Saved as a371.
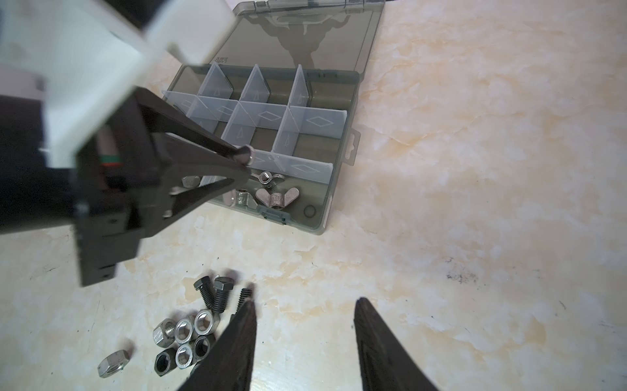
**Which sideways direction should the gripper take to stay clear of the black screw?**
right

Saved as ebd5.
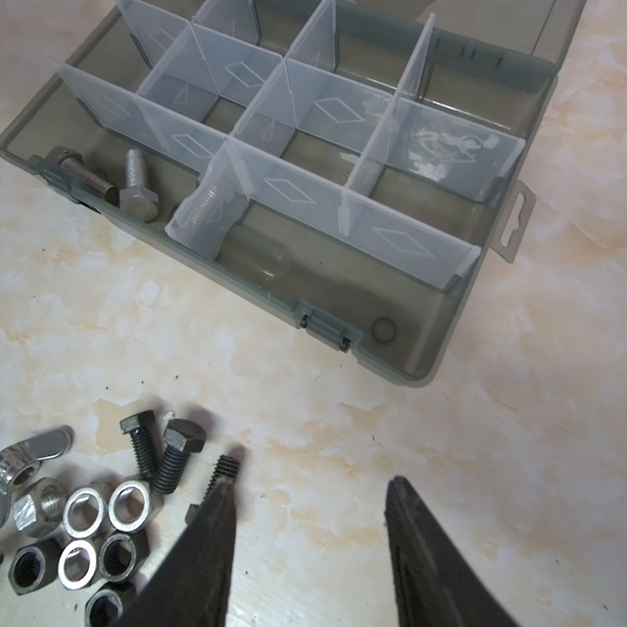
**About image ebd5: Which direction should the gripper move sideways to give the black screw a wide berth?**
right

